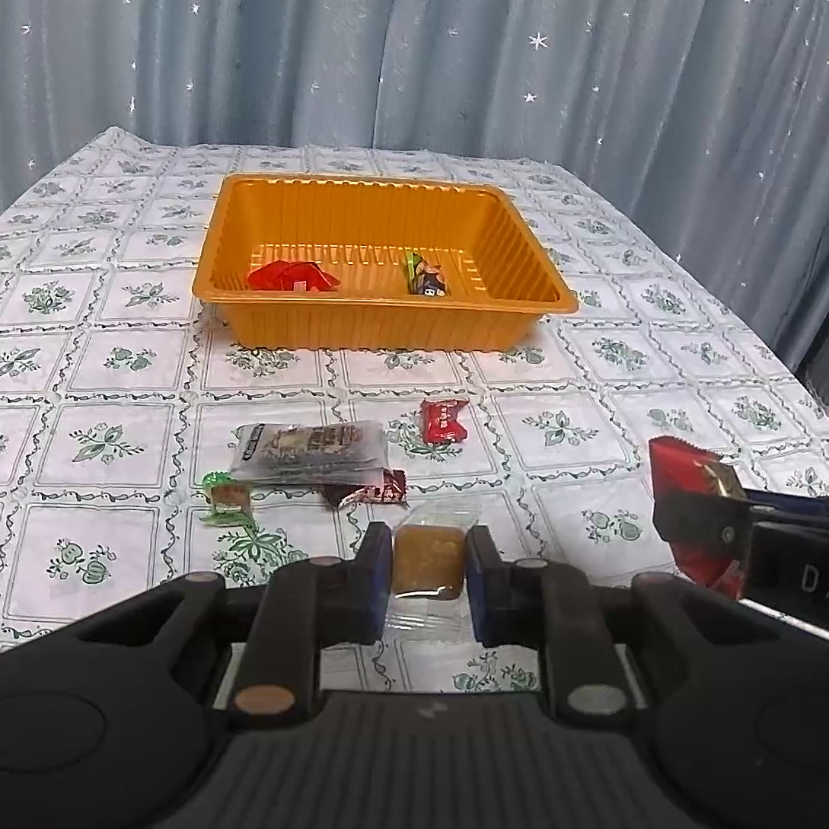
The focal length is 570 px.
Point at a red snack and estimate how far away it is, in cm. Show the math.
Position in the image: (292, 276)
Edge pixels: (247, 275), (332, 275)
Span in pixels = 332 − 247 = 85 px
Physical span ≈ 7.2 cm
Distance from the camera = focal length × physical span / span in pixels = 570 × 7.2 / 85 = 48.3 cm
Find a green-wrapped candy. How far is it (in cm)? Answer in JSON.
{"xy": [227, 497], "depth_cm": 28.9}
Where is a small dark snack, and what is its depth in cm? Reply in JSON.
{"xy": [425, 276], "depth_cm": 47.0}
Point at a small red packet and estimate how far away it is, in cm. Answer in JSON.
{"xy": [444, 421], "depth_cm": 36.1}
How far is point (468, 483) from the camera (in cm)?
34.1
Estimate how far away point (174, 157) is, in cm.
70.5
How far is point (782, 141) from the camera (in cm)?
105.6
